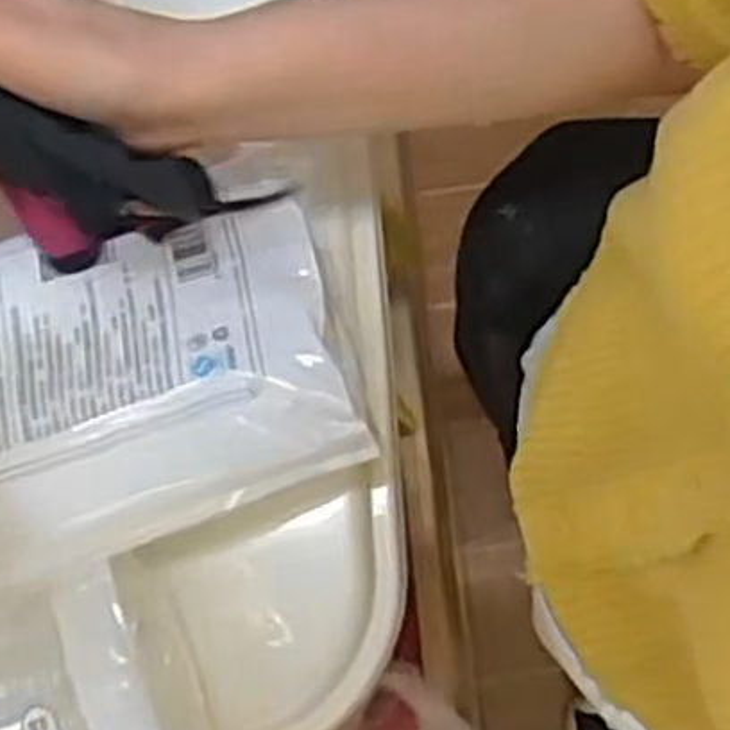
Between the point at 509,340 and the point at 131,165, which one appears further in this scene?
the point at 509,340

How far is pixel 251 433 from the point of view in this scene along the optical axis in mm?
472

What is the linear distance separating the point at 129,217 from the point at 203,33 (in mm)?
68

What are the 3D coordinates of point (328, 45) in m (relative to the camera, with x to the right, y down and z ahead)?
(-0.013, -0.113, 0.421)

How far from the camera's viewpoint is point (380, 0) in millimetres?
435

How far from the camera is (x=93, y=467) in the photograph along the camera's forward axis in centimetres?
47.7

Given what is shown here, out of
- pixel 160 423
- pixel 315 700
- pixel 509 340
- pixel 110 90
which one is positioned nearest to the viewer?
pixel 110 90

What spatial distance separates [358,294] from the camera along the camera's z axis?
1.833 ft

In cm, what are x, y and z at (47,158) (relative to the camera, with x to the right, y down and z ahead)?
(-10.4, -6.9, 40.4)

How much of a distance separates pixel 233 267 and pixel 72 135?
10.0 centimetres

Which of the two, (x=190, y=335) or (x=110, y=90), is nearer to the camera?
(x=110, y=90)

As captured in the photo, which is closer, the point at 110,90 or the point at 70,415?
the point at 110,90

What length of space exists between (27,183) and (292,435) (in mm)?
138

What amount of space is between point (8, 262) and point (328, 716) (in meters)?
0.24

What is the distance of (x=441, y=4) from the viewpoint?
1.428ft

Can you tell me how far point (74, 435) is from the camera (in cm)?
47.7

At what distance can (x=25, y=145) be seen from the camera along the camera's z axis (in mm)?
403

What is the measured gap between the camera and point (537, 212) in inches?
24.30

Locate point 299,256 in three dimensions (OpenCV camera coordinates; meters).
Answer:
(-0.026, -0.044, 0.484)

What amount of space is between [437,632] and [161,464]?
1.241 ft

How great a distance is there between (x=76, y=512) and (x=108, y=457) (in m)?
0.03

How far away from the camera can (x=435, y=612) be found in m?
0.81

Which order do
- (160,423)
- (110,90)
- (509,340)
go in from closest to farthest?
(110,90) → (160,423) → (509,340)
